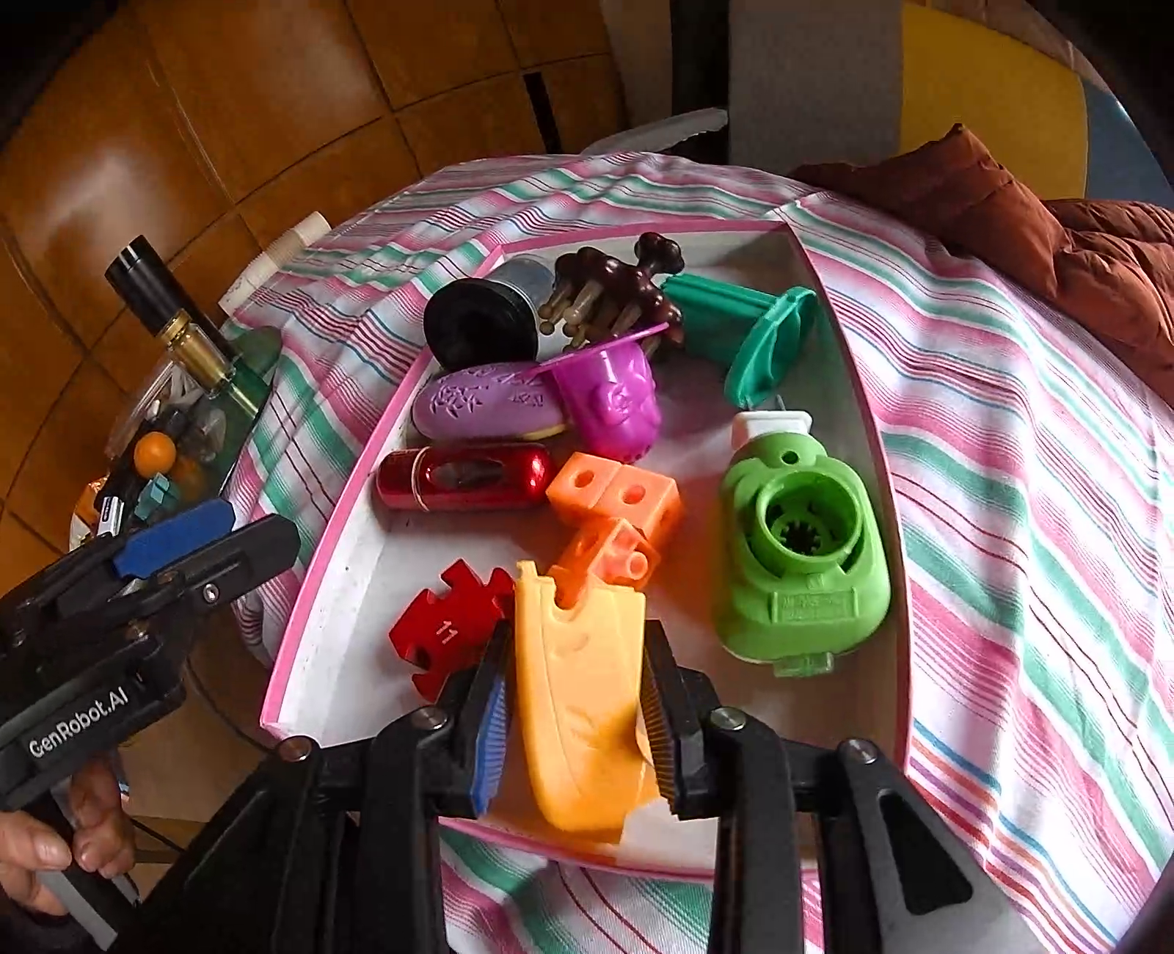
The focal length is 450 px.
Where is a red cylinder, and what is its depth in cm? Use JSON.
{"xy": [463, 478], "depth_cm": 15.8}
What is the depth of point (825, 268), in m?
0.221
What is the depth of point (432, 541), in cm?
17.4
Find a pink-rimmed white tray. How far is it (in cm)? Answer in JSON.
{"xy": [353, 588], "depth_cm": 16.3}
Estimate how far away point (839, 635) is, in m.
0.094
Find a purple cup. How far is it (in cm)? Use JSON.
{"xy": [610, 397], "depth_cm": 14.3}
